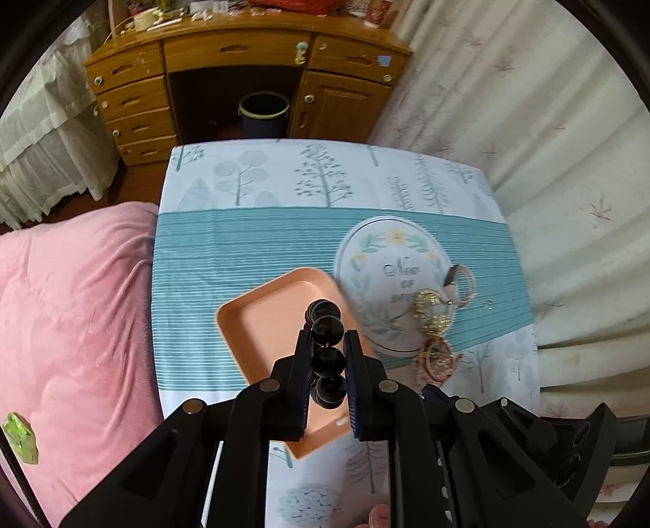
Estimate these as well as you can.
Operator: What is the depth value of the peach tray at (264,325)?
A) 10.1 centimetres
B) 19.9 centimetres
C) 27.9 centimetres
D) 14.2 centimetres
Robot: C) 27.9 centimetres
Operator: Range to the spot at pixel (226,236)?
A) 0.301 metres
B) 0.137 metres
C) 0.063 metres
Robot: A) 0.301 metres
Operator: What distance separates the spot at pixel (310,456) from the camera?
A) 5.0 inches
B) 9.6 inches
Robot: B) 9.6 inches
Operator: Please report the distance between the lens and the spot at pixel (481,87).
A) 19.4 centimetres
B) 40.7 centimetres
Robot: B) 40.7 centimetres
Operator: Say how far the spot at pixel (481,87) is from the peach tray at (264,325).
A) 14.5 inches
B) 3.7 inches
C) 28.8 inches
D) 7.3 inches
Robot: C) 28.8 inches
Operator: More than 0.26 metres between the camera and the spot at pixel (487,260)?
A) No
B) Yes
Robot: B) Yes
